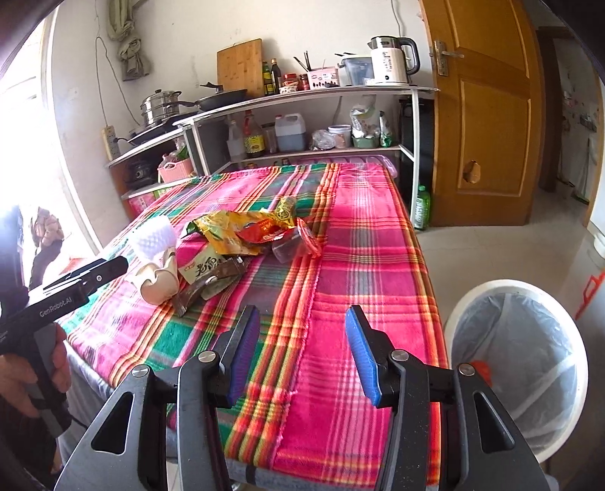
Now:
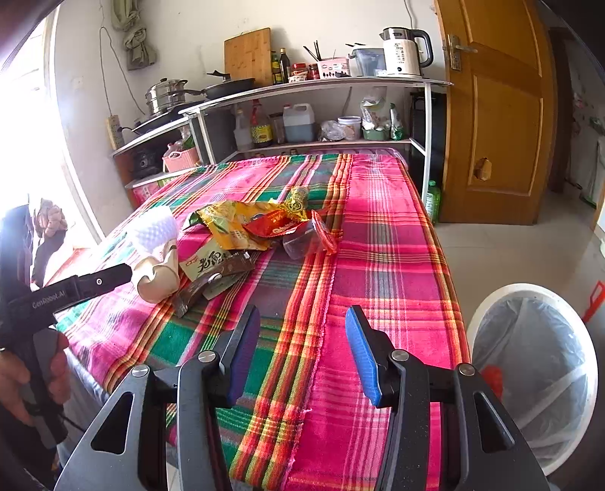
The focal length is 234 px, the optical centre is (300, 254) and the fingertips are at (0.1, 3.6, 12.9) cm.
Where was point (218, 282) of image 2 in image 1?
[214, 284]
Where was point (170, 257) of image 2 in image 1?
[170, 262]
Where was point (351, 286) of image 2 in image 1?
[334, 284]
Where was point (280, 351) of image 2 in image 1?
[269, 343]
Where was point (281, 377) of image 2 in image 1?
[270, 364]
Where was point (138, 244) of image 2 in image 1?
[139, 251]
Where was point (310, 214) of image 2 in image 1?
[296, 222]
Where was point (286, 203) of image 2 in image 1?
[275, 211]
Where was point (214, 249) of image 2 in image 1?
[210, 255]
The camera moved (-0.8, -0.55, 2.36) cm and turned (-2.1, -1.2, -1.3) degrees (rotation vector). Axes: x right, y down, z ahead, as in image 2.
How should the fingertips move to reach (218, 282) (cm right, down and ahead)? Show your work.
In image 1: (214, 284)
Lens distortion: small
With the camera's turn undone = (214, 284) rotated by (2.1, 1.2, 1.3) degrees = (219, 273)
Parallax in y = 273 - 282 = -9 px, too small to triangulate
Depth by eye ≈ 20.6 cm
Right of the camera ≈ -7.7 cm
Down from the camera ≈ 2.6 cm
From the fingertips = (right, down, depth) - fingertips = (-7.7, 2.6, 20.6) - (0.1, 3.6, 12.9) = (-7.8, -1.0, 7.7) cm
Between the fingers? no
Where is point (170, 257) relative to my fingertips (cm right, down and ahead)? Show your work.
In image 1: (170, 262)
Lens distortion: too large to triangulate
Depth by eye ≈ 21.7 cm
Right of the camera ≈ -13.6 cm
Down from the camera ≈ 0.2 cm
From the fingertips = (right, down, depth) - fingertips = (-13.6, 0.2, 21.7) - (0.1, 3.6, 12.9) = (-13.7, -3.4, 8.8) cm
Between the fingers? no
